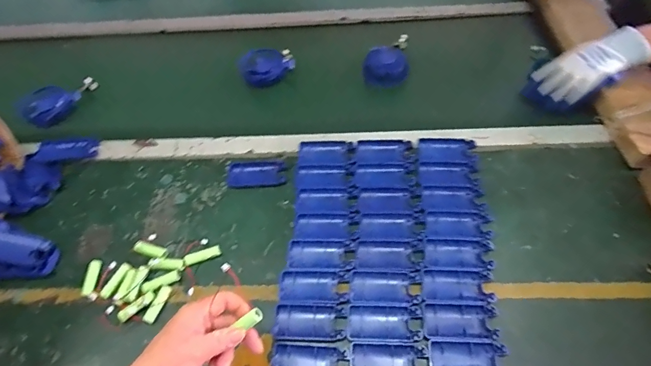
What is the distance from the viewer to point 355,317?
1.644 feet

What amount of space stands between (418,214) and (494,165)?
0.157m

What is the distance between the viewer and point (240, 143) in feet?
2.231

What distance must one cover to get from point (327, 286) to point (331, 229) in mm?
85

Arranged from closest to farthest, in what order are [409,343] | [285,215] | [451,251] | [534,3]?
[409,343] → [451,251] → [285,215] → [534,3]

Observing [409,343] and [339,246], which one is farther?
[339,246]

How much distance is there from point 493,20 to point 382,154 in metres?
0.473

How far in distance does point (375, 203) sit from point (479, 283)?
181 millimetres

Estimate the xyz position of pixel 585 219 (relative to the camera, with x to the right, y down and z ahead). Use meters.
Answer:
(0.382, 0.054, 0.563)

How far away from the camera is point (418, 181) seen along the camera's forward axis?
23.75 inches

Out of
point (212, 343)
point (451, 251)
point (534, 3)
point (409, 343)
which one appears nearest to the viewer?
point (212, 343)

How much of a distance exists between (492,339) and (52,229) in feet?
2.133

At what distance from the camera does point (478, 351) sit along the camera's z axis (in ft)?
1.548

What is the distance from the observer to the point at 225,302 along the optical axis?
0.409 m

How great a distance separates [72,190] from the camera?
646mm

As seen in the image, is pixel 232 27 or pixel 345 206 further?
pixel 232 27

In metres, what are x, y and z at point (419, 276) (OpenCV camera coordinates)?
(0.128, 0.128, 0.524)

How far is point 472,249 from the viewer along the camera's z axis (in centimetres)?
54.4

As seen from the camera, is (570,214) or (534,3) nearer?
(570,214)

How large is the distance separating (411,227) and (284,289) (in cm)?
20.2

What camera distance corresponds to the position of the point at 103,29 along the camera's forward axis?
3.011ft

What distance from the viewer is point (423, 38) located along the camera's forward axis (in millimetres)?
888

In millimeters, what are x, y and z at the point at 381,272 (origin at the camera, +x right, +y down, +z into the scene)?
(78, 123, 531)
